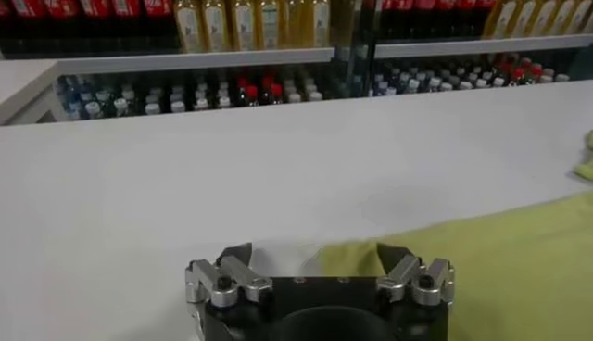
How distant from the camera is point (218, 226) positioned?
249 millimetres

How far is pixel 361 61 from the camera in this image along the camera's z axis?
849 millimetres

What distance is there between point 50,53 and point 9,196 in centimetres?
69.0

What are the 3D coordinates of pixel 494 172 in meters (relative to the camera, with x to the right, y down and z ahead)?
(0.207, -0.003, 0.318)

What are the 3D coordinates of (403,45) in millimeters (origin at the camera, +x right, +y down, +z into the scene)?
(327, -396, 932)

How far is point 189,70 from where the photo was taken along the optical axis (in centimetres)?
106.7

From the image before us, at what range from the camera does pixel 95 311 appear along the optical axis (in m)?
0.190

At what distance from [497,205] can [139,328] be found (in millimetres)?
302

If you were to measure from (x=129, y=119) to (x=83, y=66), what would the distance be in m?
0.552

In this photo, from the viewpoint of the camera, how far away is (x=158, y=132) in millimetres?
357

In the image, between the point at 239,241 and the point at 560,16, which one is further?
the point at 560,16

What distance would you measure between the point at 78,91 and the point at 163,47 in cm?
36.0

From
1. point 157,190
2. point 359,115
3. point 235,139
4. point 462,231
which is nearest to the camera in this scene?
point 462,231

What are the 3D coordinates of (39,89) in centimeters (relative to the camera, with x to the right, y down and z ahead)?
(-43.1, -14.4, 50.7)

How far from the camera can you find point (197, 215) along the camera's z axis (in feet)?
0.846

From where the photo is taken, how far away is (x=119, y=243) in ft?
0.765

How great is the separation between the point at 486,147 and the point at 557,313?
0.210 m

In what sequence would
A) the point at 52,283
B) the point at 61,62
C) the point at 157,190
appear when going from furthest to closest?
the point at 61,62 → the point at 157,190 → the point at 52,283

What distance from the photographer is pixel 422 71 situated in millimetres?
1184

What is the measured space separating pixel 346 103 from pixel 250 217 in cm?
24.8

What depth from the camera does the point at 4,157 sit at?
314 mm

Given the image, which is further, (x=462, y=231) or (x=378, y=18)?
(x=378, y=18)

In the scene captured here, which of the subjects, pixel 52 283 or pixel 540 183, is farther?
pixel 540 183
